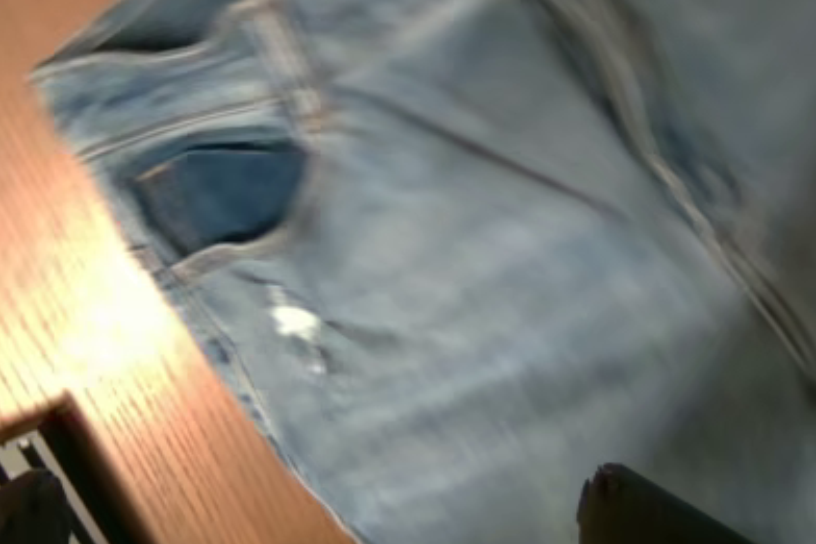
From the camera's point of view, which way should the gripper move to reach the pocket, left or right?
left

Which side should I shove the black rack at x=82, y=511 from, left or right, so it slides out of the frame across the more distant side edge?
left

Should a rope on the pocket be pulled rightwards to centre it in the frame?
yes

